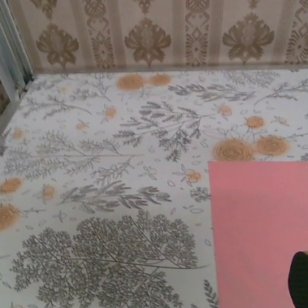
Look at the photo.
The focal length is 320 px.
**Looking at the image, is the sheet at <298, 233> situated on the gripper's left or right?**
right

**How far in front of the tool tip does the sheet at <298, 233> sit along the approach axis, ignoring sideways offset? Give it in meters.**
0.14 m

